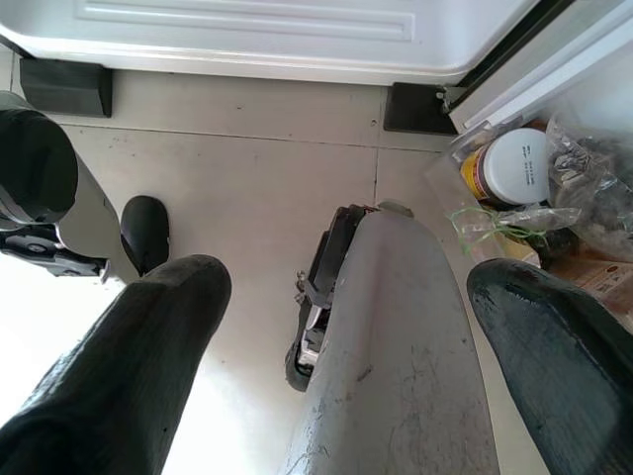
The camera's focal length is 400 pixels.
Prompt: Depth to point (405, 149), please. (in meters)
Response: In this image, the depth of point (405, 149) is roughly 0.583 meters.

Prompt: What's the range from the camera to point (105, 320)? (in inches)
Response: Along the camera's viewing axis, point (105, 320) is 2.6 inches out.

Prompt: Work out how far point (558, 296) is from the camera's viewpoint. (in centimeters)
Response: Point (558, 296) sits 7.2 centimeters from the camera.

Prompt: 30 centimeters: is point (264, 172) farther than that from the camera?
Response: yep

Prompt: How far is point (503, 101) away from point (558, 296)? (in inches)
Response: Point (503, 101) and point (558, 296) are 15.8 inches apart.

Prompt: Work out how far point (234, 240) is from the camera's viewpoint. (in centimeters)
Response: From the viewpoint of this photo, point (234, 240) is 59.1 centimeters away.

